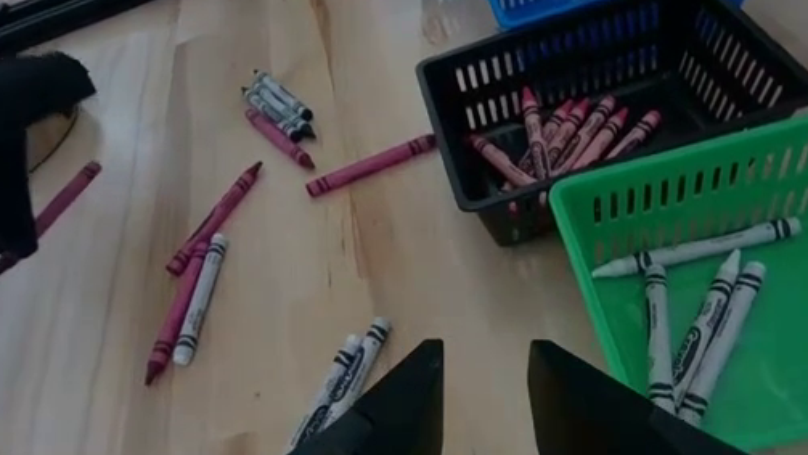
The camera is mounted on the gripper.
[request] Measuring the gap starting at the gripper and ending at the pinkish-red crayon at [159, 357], which direction would the ruler point, from the camera's view, left or right?
[reply] left
[request] In a sideways sweep starting at the far left edge of the camera view, does the gripper line up with the pinkish-red crayon after or before its current spot?
[reply] before
